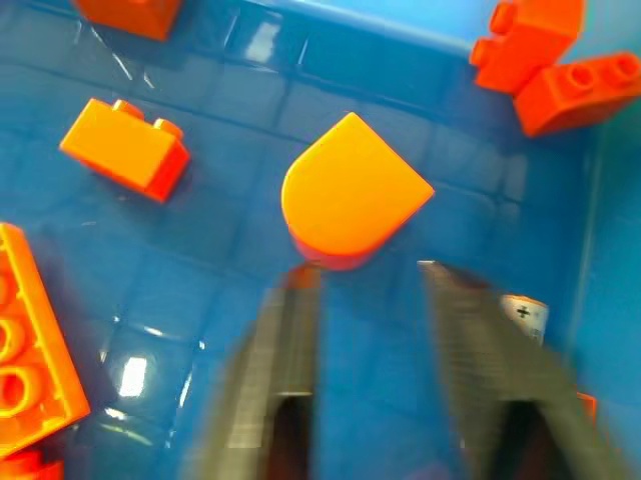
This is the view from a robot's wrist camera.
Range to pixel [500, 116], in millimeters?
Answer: 155
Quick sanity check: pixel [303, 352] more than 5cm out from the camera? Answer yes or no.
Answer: Yes.
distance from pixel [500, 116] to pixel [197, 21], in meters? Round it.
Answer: 0.13
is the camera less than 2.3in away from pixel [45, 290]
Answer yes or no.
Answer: No.
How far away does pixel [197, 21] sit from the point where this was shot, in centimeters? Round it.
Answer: 16
